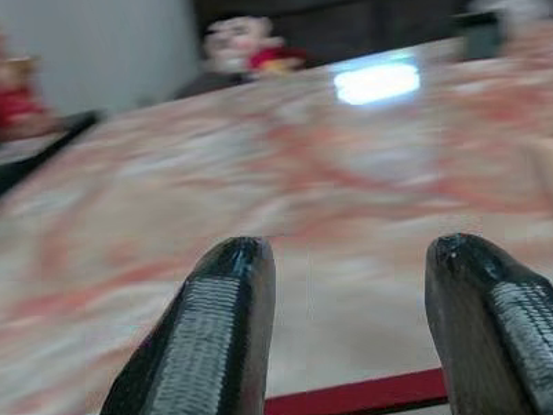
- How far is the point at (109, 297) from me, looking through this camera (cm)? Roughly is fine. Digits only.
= 40
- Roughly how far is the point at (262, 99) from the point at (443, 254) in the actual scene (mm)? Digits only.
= 805
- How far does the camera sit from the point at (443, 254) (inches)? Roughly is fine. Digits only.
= 3
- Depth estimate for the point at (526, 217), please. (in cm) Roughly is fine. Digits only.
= 34
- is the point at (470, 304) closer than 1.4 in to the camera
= Nope
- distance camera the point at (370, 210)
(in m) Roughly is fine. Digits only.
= 0.41
